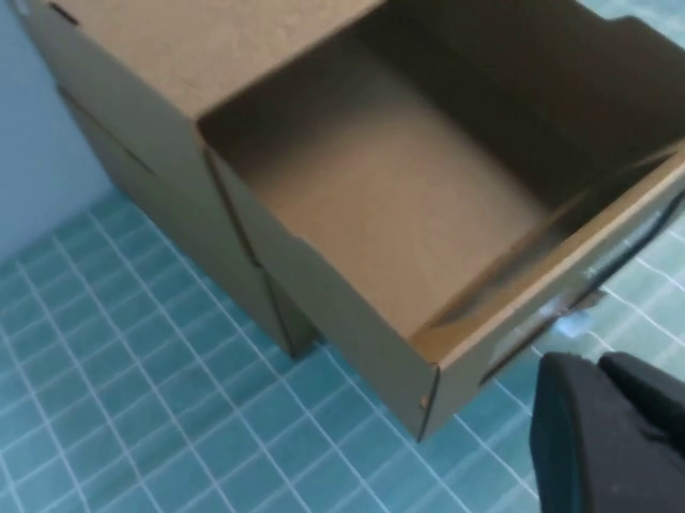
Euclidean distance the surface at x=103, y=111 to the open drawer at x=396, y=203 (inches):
10
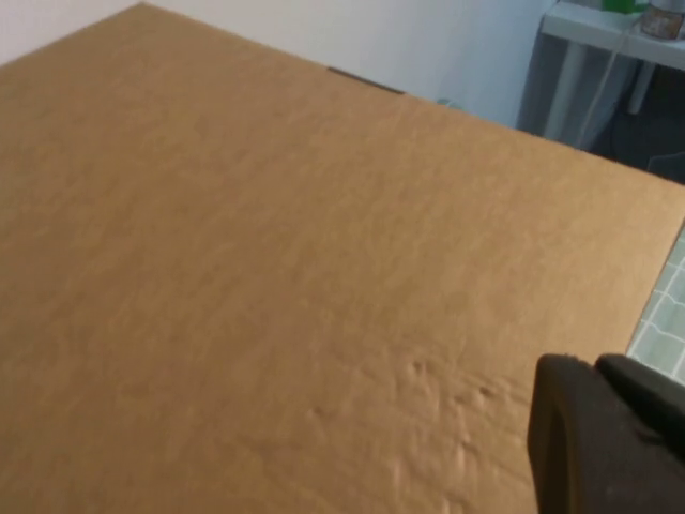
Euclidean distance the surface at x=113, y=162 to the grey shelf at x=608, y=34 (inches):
41
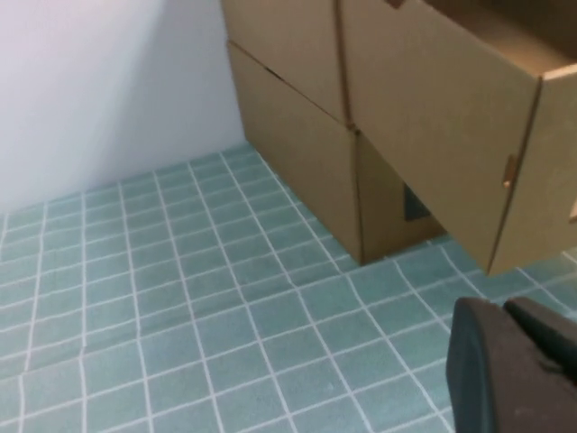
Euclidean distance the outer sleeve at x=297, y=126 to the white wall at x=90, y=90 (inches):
11
